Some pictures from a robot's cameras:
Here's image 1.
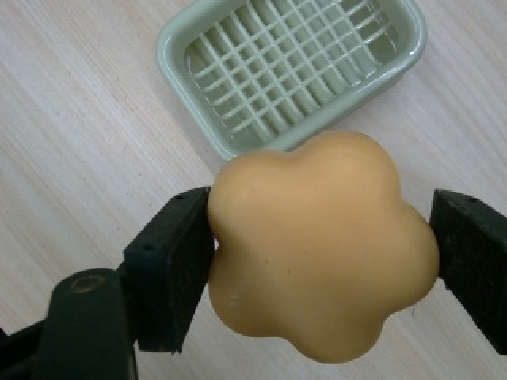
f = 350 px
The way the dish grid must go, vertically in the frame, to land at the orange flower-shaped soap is down.
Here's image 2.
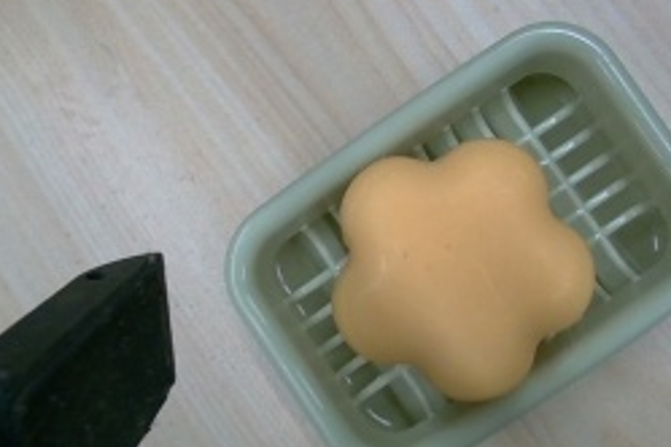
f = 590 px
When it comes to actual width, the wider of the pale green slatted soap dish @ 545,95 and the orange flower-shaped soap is the pale green slatted soap dish.
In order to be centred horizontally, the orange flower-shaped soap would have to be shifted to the left.
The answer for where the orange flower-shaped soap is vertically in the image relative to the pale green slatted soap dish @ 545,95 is down.
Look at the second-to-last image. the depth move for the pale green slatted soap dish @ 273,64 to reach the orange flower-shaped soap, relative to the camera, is closer
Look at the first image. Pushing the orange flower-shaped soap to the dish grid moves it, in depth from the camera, farther
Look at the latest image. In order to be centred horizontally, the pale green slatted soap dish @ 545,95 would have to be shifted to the left.
